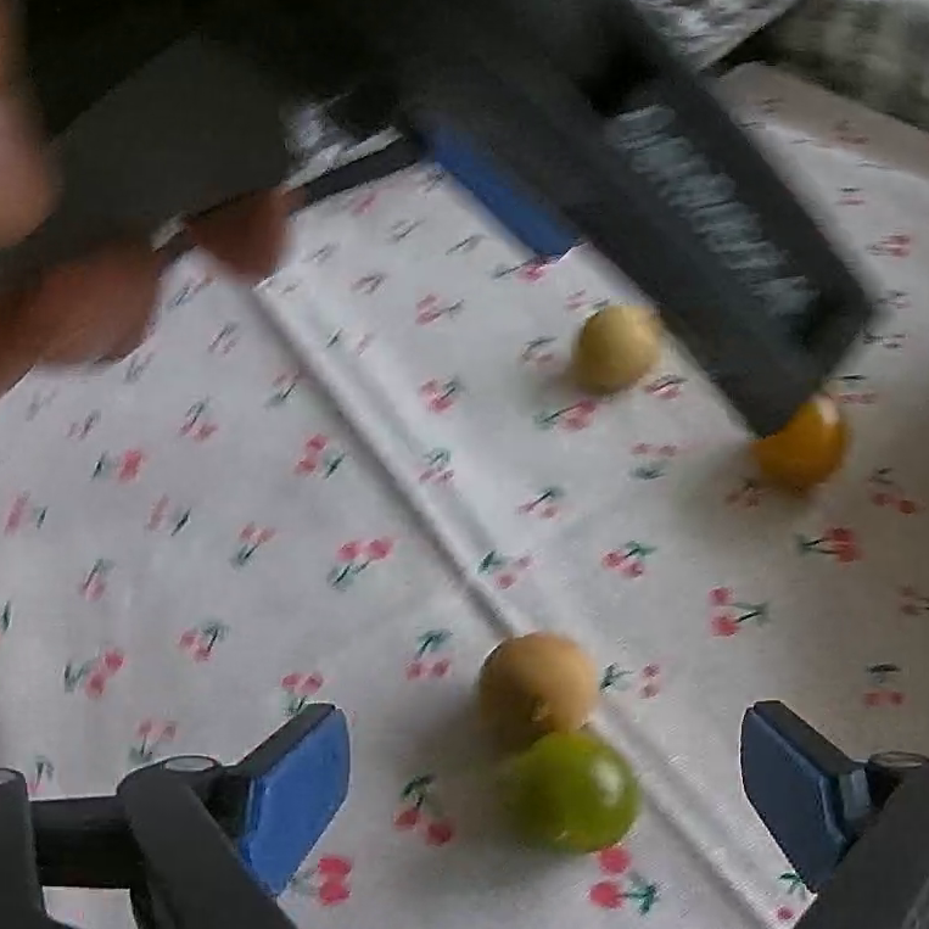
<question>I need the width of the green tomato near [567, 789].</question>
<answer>2.8 centimeters.</answer>
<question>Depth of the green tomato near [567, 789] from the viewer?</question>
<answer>17.8 centimeters.</answer>
